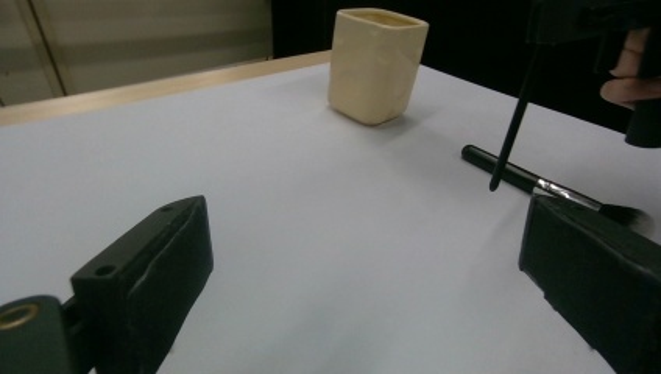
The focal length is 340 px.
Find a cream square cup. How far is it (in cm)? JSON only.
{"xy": [379, 36], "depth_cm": 32.8}
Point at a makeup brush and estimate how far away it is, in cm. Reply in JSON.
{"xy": [627, 215], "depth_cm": 26.9}
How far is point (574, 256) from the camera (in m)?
0.075
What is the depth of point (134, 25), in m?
1.299
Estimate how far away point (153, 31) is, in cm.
135.3
